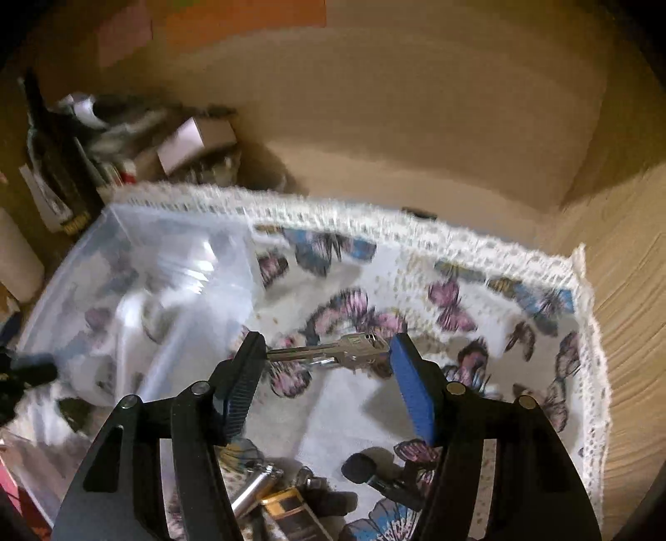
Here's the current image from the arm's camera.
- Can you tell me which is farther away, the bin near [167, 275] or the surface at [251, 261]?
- The bin near [167, 275].
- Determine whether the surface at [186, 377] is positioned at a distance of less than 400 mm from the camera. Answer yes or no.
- Yes.
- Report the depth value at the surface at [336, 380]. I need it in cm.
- Roughly 16.7 cm.
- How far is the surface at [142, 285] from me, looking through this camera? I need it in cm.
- Roughly 20.9 cm.
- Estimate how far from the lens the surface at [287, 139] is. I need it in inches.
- Roughly 10.8 in.
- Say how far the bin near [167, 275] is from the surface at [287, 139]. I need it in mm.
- Roughly 205 mm.
